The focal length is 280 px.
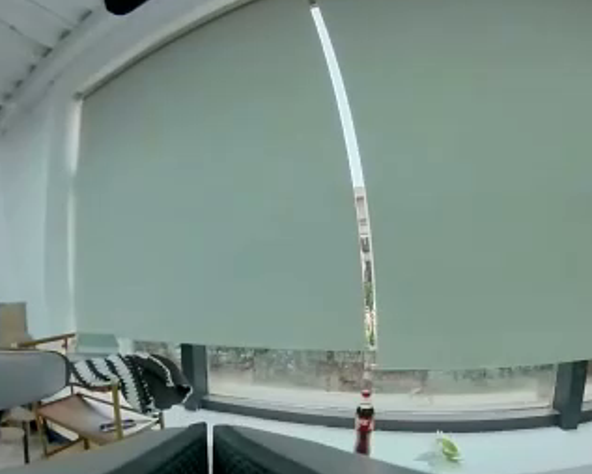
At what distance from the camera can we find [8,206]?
1613 mm

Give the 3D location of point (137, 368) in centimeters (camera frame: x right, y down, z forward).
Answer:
(-57.8, 49.3, 85.9)

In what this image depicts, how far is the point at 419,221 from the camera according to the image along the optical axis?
109.9 cm

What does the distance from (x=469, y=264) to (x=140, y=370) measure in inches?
50.97

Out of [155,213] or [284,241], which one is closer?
[284,241]

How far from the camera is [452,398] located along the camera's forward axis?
1.064m

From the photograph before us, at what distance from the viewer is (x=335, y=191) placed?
1193 mm

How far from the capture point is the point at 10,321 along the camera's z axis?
1.404 m

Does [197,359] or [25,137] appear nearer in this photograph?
[197,359]

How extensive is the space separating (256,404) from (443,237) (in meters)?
1.083

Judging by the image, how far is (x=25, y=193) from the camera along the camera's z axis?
1.540 metres

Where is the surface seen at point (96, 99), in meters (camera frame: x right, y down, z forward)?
(-1.410, -1.118, 1.711)

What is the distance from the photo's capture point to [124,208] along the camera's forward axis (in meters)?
1.468

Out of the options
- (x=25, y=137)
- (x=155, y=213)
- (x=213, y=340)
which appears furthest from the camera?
(x=25, y=137)

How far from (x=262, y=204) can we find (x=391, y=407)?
3.461 feet

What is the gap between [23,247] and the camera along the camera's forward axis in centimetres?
146.8

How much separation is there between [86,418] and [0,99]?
3.070m

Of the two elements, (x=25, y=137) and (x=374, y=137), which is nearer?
(x=374, y=137)

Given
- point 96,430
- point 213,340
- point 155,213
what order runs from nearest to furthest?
1. point 96,430
2. point 213,340
3. point 155,213

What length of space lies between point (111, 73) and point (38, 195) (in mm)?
1060

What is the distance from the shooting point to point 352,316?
109.7cm

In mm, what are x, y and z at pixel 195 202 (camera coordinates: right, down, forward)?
(-489, -183, 1345)

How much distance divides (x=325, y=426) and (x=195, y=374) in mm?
697
